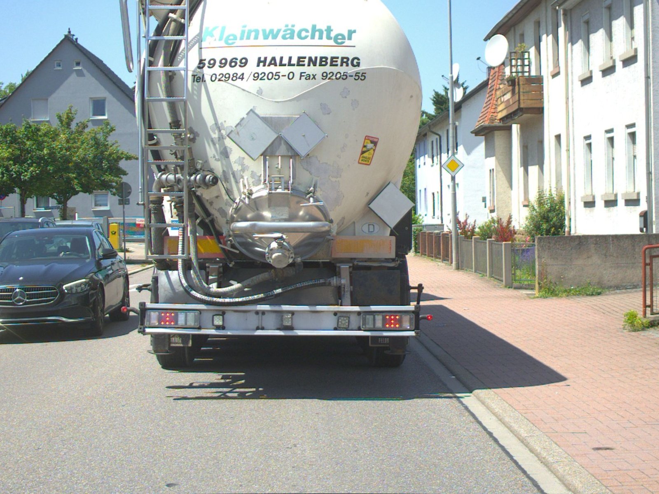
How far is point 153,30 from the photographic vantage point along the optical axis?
12.1 metres

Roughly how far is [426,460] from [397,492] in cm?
106

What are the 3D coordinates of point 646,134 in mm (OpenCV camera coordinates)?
(6759, -2381, 30226)

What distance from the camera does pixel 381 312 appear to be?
453 inches

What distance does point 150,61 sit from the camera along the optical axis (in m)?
11.8

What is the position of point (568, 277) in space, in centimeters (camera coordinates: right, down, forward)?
(407, 51, 2412)

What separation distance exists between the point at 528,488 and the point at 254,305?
3.90 meters

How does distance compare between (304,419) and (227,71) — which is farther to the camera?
(227,71)

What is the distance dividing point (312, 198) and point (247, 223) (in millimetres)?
703

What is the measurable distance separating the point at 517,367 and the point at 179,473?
6.27 metres

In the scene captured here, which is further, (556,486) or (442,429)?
(442,429)

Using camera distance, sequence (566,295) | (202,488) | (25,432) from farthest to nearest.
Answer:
(566,295)
(25,432)
(202,488)

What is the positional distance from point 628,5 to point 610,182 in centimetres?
442

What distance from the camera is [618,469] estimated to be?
333 inches

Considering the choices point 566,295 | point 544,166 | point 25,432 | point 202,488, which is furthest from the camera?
point 544,166

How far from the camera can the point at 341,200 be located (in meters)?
11.7

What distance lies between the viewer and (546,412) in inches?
429

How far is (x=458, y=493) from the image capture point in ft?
26.0

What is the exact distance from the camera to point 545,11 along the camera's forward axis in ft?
135

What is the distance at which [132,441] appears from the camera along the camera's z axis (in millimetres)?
9693

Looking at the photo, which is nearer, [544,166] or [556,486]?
[556,486]

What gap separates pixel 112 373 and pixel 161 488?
634cm

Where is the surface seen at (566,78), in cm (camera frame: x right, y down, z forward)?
(643, -456, 3846)
